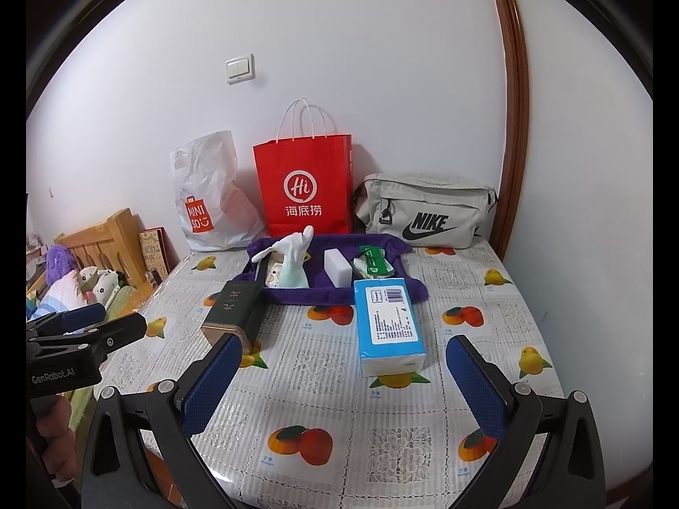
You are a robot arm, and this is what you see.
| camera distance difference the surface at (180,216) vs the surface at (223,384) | 49.0 cm. |
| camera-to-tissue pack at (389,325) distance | 33.1 cm. |
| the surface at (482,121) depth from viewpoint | 52.6 cm. |
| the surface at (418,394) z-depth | 29.3 cm. |
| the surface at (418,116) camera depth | 55.0 cm. |
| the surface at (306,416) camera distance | 27.6 cm. |
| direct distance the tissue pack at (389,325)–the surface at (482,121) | 64.1 cm. |
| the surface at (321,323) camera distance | 41.4 cm. |
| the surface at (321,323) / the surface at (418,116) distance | 58.2 cm. |
